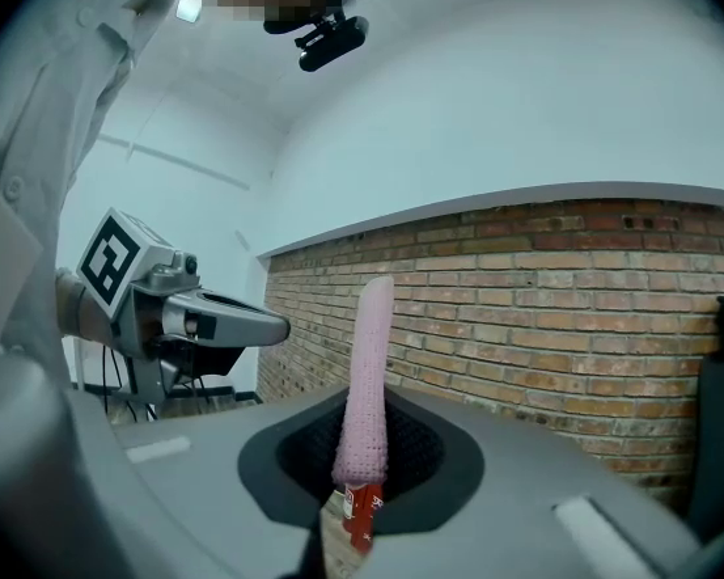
If you measured from the camera, would the point @ (365,381) or point (261,252) be closer?

the point @ (365,381)

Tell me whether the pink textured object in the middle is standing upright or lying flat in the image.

Upright

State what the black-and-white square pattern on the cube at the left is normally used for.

Visual tracking by a camera

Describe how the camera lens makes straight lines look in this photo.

Curved, with fisheye distortion

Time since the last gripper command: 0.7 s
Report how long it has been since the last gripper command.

It has been 0.7 s since the last gripper command.

From the camera, how far is point (424,280)? Roughly is fine.

approximately 0.7 m

